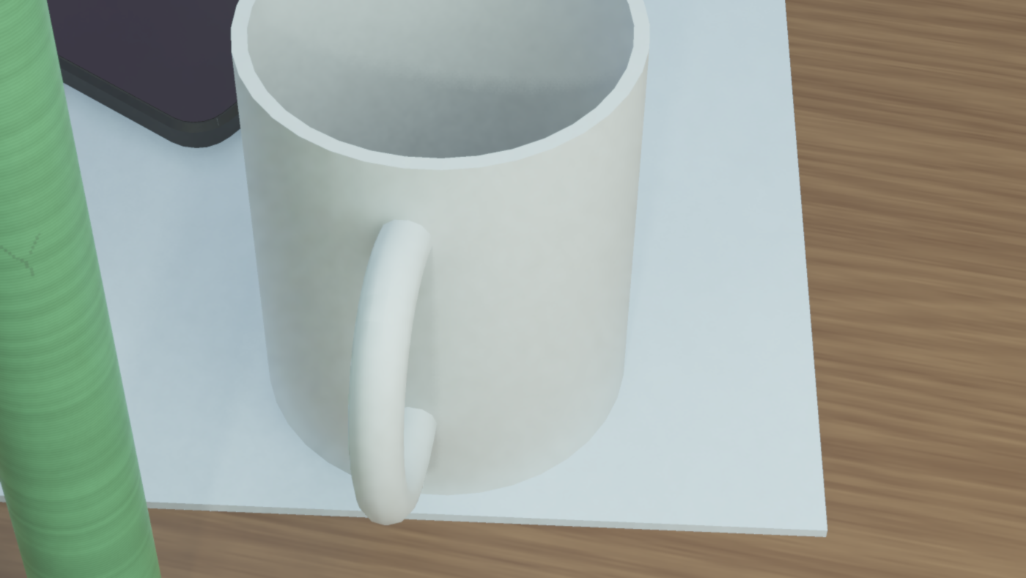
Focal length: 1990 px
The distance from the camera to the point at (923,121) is 50.6 centimeters.
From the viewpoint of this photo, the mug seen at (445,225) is 36.1 centimeters away.
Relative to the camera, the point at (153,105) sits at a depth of 49.1 centimeters.
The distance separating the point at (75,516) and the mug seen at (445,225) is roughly 8.3 centimeters.
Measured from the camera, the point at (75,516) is 34.6 centimeters away.
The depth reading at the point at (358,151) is 35.5 centimeters.
